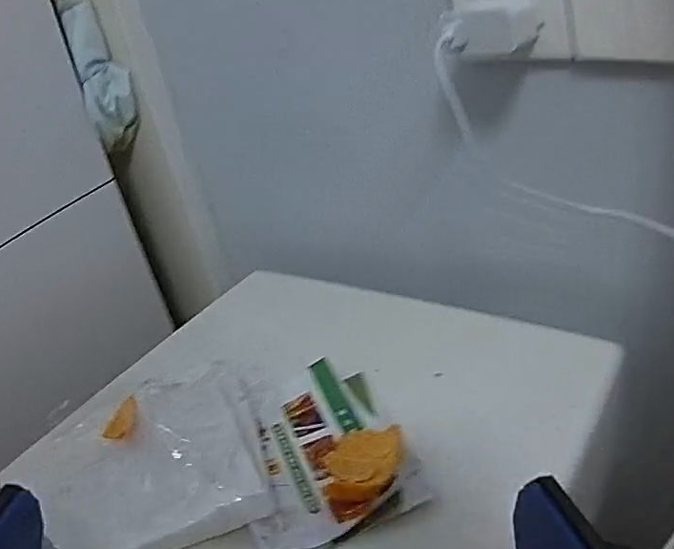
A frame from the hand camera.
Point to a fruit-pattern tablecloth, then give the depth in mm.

I can't answer that: there isn't a fruit-pattern tablecloth in the photo.

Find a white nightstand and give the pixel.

480,388

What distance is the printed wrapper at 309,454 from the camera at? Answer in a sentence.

I'd estimate 360 mm.

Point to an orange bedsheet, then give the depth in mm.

No orange bedsheet in view, so I can't say.

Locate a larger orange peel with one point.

361,459

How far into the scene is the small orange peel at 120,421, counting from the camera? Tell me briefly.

Close to 389 mm.

